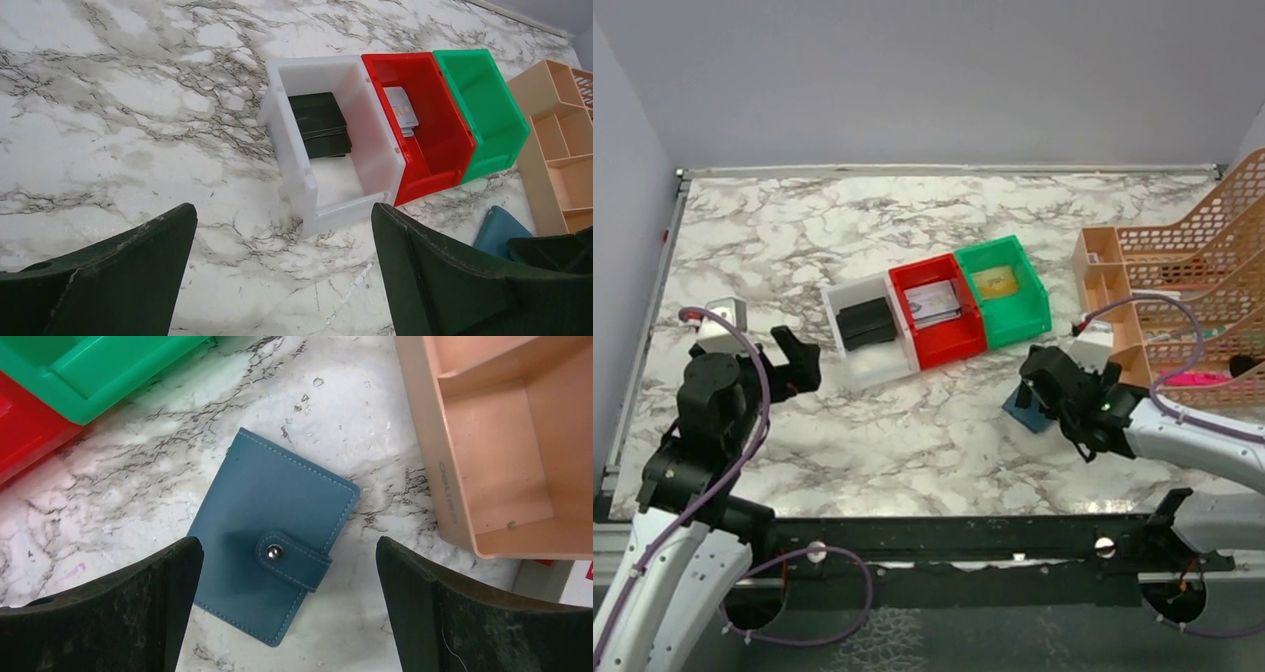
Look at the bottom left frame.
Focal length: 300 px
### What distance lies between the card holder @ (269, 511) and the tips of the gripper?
The distance from the fingertips to the card holder @ (269, 511) is 2.7 centimetres.

